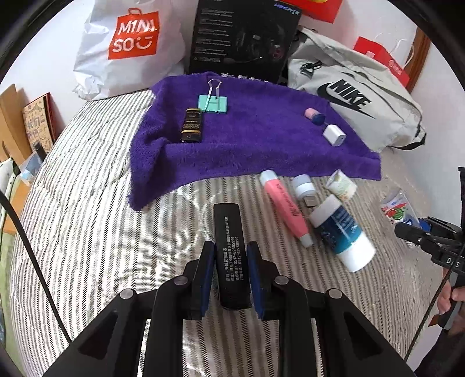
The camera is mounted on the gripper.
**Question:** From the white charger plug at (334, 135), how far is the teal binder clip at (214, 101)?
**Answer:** 20.0 centimetres

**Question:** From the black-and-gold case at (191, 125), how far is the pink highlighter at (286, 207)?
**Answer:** 14.4 centimetres

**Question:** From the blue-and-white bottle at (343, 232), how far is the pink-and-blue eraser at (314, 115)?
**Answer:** 23.9 centimetres

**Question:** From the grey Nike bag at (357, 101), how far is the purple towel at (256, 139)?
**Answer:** 27.9 centimetres

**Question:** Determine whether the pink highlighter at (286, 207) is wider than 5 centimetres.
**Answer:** nope

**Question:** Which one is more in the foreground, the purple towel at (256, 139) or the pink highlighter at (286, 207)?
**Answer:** the pink highlighter

